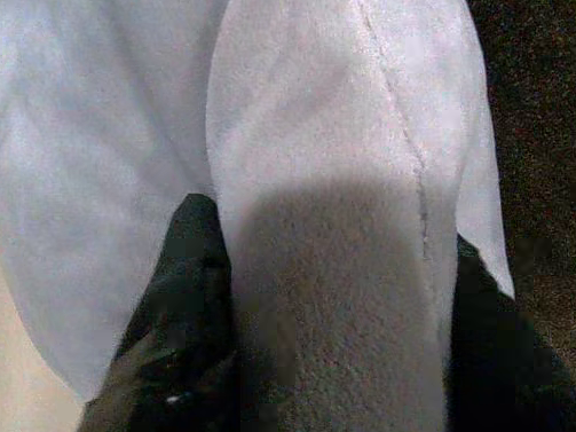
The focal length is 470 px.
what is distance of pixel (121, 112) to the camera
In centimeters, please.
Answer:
about 10.6 cm
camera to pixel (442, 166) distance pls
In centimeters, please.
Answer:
about 6.4 cm
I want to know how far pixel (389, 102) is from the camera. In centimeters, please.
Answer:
about 6.0 cm
